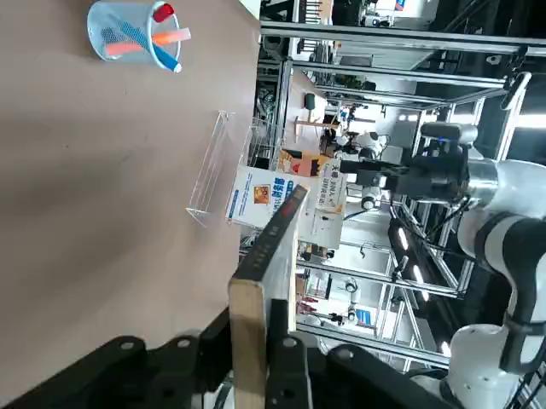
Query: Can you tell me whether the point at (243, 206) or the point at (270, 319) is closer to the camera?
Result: The point at (270, 319).
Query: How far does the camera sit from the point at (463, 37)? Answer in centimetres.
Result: 100.8 cm.
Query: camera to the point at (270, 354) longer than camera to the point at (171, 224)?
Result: No.
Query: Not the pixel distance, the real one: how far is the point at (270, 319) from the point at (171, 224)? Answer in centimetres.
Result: 71.6 cm.
